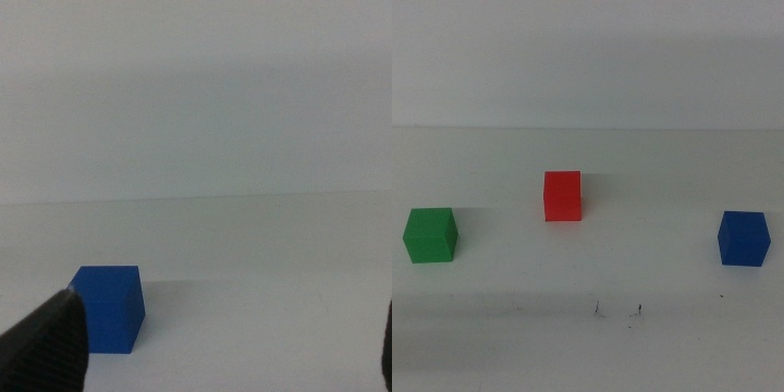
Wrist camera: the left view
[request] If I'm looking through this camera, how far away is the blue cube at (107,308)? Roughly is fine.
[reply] 15 inches
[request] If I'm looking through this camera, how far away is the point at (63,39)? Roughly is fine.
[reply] 23 inches
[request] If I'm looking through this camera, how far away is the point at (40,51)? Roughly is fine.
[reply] 24 inches
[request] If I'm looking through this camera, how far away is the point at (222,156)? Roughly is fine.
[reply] 25 inches
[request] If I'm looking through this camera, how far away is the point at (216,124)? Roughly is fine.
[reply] 24 inches
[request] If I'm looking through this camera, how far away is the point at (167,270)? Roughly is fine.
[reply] 20 inches
